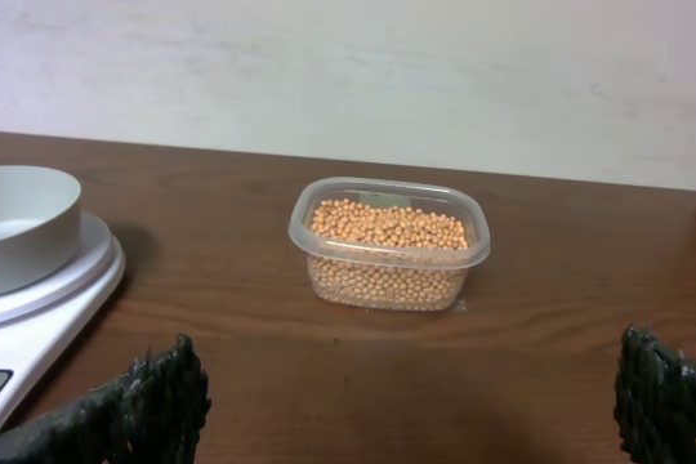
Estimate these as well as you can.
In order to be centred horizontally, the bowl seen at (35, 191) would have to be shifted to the right.
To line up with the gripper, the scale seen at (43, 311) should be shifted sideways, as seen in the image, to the right.
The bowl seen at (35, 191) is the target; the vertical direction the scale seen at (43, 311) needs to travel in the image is up.
